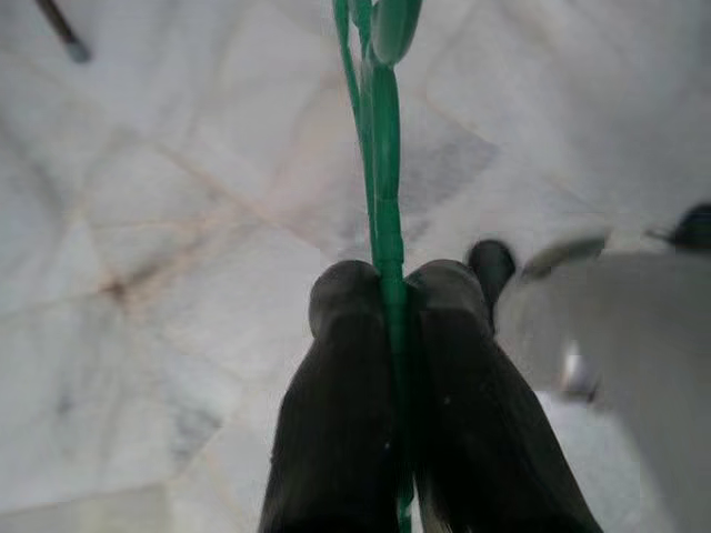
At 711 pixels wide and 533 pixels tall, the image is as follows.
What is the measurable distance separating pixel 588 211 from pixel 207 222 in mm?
525

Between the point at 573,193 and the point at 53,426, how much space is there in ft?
2.851

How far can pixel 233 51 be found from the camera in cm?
61.5

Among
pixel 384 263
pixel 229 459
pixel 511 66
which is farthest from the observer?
pixel 229 459

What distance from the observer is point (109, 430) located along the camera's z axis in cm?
69.4

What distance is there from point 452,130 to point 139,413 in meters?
0.617

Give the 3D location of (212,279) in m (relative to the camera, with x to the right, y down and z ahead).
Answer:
(-0.209, 0.017, 0.650)

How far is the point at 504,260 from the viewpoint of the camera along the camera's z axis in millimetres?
583

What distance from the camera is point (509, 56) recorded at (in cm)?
56.4

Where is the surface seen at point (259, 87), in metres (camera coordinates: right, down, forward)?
(-0.134, -0.251, 0.615)

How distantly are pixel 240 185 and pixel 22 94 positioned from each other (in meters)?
0.434

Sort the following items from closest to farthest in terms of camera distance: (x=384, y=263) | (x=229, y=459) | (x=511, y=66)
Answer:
1. (x=384, y=263)
2. (x=511, y=66)
3. (x=229, y=459)

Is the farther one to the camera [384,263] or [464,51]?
[464,51]

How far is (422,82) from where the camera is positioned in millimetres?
581

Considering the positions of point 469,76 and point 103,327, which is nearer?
point 469,76

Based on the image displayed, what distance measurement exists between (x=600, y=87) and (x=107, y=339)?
0.782 metres

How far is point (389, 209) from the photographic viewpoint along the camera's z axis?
0.287 feet

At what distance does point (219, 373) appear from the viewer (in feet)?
2.160

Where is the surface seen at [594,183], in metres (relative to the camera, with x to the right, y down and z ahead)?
(0.310, -0.108, 0.571)

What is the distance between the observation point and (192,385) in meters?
0.664

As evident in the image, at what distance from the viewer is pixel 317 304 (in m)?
0.083

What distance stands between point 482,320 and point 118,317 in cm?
72.1
